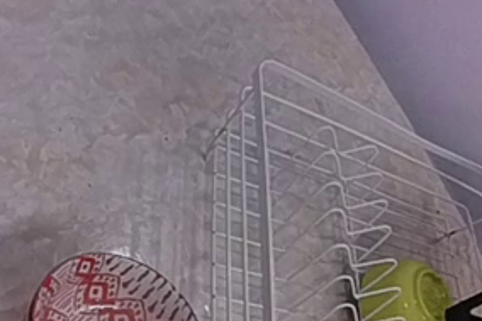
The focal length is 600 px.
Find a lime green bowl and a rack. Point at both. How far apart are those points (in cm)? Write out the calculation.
Lime green bowl: pixel (404, 291), depth ~ 55.6 cm
Rack: pixel (330, 192), depth ~ 66.5 cm
Gap across the image ~ 10.6 cm
Depth gap = 66.5 - 55.6 = 10.9 cm
Total distance = sqrt(gap across the image**2 + depth gap**2) = sqrt(10.6**2 + 10.9**2) = 15.2 cm
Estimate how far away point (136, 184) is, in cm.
51.7
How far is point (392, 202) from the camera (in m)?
0.729
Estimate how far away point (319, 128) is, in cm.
71.2
